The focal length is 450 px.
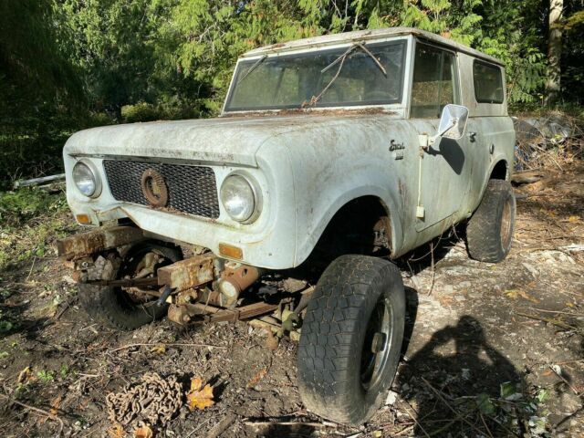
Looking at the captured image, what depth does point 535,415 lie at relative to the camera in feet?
7.89

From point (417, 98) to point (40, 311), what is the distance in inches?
133

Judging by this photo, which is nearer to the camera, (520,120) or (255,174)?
(255,174)

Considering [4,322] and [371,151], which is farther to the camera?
[4,322]

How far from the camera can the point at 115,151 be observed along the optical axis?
2500 mm

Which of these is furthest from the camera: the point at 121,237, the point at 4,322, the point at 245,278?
the point at 4,322

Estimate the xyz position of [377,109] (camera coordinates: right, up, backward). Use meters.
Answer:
(0.56, 0.71, -2.93)

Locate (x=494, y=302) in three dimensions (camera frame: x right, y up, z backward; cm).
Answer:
(170, -70, -376)

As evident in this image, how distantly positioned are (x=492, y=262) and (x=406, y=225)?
2.19 metres

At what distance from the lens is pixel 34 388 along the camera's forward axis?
273 cm

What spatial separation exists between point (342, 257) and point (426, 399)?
996 mm

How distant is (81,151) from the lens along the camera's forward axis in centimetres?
271

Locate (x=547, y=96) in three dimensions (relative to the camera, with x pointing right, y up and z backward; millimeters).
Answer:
(7312, 3506, -12766)

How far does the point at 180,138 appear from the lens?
2225 mm

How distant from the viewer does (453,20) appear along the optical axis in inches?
328

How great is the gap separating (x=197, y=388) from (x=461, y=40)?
7041mm

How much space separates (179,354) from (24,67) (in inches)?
232

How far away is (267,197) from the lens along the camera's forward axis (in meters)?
1.89

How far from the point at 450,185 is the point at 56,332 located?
10.4 ft

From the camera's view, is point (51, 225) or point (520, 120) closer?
point (51, 225)

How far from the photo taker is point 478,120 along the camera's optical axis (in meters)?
3.95

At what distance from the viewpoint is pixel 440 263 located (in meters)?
4.64

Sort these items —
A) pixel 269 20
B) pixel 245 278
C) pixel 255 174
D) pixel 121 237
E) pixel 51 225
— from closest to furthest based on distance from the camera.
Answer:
1. pixel 255 174
2. pixel 245 278
3. pixel 121 237
4. pixel 51 225
5. pixel 269 20
